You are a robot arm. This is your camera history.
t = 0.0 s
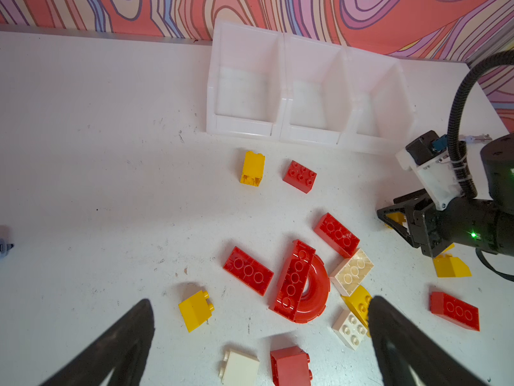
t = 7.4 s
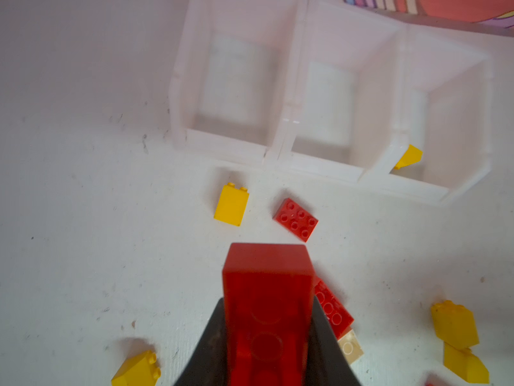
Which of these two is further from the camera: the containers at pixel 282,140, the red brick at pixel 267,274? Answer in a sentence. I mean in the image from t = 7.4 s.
Looking at the containers at pixel 282,140 and the red brick at pixel 267,274, the one further back is the containers.
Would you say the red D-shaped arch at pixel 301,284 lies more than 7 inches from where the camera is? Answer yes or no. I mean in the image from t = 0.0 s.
Yes
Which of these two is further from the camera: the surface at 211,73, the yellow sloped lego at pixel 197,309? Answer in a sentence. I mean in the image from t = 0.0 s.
In terms of distance to the camera, between the surface at 211,73 and the yellow sloped lego at pixel 197,309 the larger belongs to the surface at 211,73.
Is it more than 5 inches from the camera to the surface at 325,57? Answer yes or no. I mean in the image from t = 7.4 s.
Yes
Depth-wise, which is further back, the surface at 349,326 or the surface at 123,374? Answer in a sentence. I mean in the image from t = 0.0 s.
Between the surface at 123,374 and the surface at 349,326, the one that lies farther from the camera is the surface at 349,326.
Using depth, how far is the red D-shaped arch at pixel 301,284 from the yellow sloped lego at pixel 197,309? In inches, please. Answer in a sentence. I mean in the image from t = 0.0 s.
In the real scene, the red D-shaped arch at pixel 301,284 and the yellow sloped lego at pixel 197,309 are separated by 5.5 inches, point to point.
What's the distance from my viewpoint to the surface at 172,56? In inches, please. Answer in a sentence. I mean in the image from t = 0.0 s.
The distance between the camera and the surface at 172,56 comes out to 16.3 inches.
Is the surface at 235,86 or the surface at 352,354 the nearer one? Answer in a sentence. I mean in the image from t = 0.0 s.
Checking the surface at 235,86 against the surface at 352,354, the one with less depth is the surface at 352,354.
